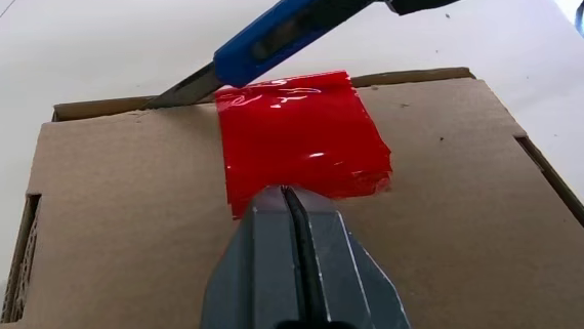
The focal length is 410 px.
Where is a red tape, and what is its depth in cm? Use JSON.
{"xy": [302, 131], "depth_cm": 12.3}
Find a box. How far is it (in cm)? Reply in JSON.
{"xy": [475, 234], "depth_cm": 10.6}
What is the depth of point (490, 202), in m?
0.113
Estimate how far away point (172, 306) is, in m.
0.092
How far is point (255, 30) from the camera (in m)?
0.119
